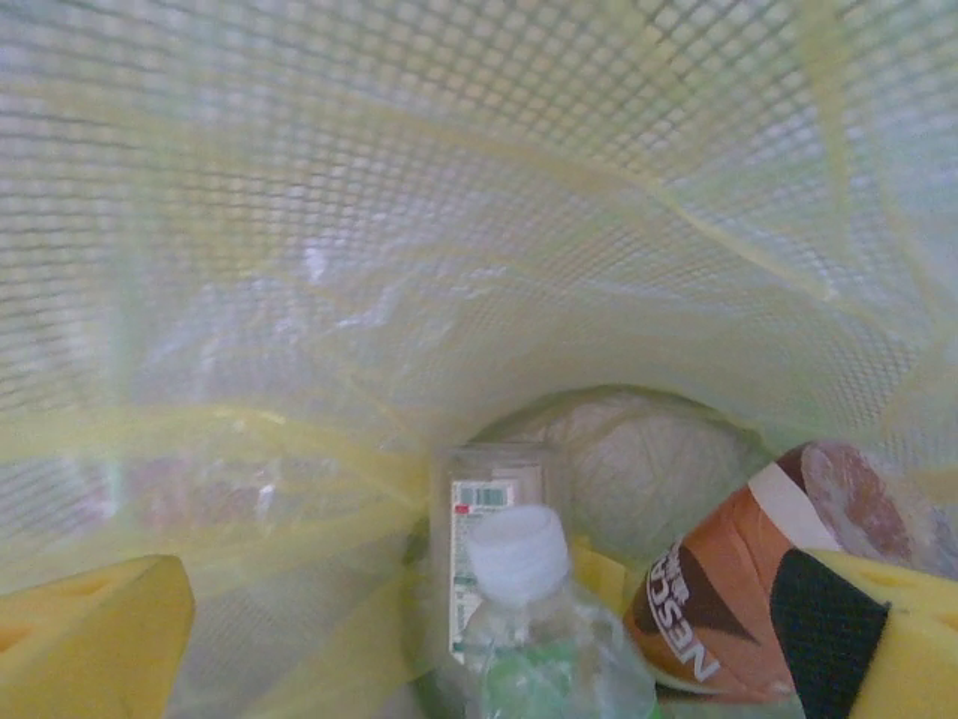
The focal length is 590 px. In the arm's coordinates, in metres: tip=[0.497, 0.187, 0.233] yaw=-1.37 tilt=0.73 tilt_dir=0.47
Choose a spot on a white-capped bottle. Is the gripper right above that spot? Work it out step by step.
White-capped bottle: at (532, 607)
Where the gripper would land: (553, 545)
Offset right in the picture ≈ -0.008 m
Offset up in the picture ≈ -0.019 m
Picture right, in the arm's axes = (cos(yaw), sin(yaw)) = (cos(-1.37), sin(-1.37)) = (0.199, -0.980)
Picture up, in the arm's axes = (-sin(yaw), cos(yaw)) = (0.980, 0.199)
Move = offset right × picture right + offset up × picture up = -0.008 × (0.199, -0.980) + (-0.019) × (0.980, 0.199) = (-0.020, 0.004) m
Goal = tip + move = (0.497, 0.187) + (-0.020, 0.004) = (0.477, 0.191) m
Length of the move = √((-0.020)² + 0.004²) = 0.02040 m
Lined up (within 0.02 m)? 0.02040 ≥ 0.02, so no
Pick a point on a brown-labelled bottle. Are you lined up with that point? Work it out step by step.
Brown-labelled bottle: at (719, 599)
Where the gripper would land: (553, 545)
Offset right in the picture ≈ 0.049 m
Offset up in the picture ≈ -0.016 m
Picture right, in the arm's axes = (cos(yaw), sin(yaw)) = (cos(-1.37), sin(-1.37)) = (0.199, -0.980)
Picture up, in the arm's axes = (-sin(yaw), cos(yaw)) = (0.980, 0.199)
Move = offset right × picture right + offset up × picture up = 0.049 × (0.199, -0.980) + (-0.016) × (0.980, 0.199) = (-0.006, -0.051) m
Goal = tip + move = (0.497, 0.187) + (-0.006, -0.051) = (0.491, 0.136) m
Length of the move = √((-0.006)² + (-0.051)²) = 0.051 m
Lined up (within 0.02 m)? 0.051 ≥ 0.02, so no
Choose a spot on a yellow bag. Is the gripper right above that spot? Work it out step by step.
Yellow bag: at (449, 225)
Where the gripper would land: (553, 545)
Offset right in the picture ≈ -0.009 m
Offset up in the picture ≈ 0.068 m
Picture right, in the arm's axes = (cos(yaw), sin(yaw)) = (cos(-1.37), sin(-1.37)) = (0.199, -0.980)
Picture up, in the arm's axes = (-sin(yaw), cos(yaw)) = (0.980, 0.199)
Move = offset right × picture right + offset up × picture up = -0.009 × (0.199, -0.980) + 0.068 × (0.980, 0.199) = (0.065, 0.022) m
Goal = tip + move = (0.497, 0.187) + (0.065, 0.022) = (0.562, 0.209) m
Length of the move = √(0.065² + 0.022²) = 0.069 m
Lined up (within 0.02 m)? 0.069 ≥ 0.02, so no
